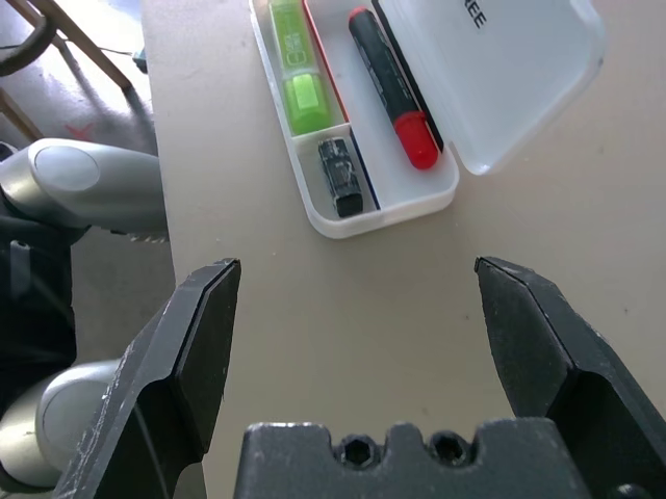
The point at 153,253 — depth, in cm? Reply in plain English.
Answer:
Somewhere near 105 cm.
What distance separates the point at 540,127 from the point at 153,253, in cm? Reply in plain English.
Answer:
Roughly 103 cm.
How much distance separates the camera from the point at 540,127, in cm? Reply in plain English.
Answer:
It's 18 cm away.
